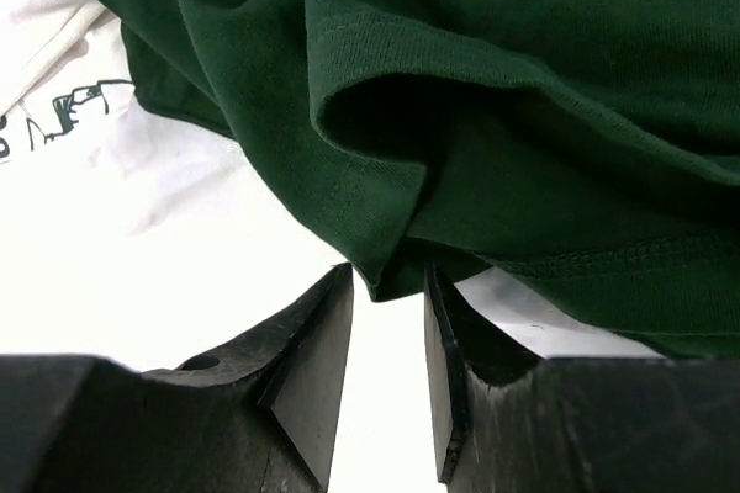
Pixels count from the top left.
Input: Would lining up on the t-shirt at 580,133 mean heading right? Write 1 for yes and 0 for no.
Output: 1
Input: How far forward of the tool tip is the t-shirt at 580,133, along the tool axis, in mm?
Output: 13 millimetres
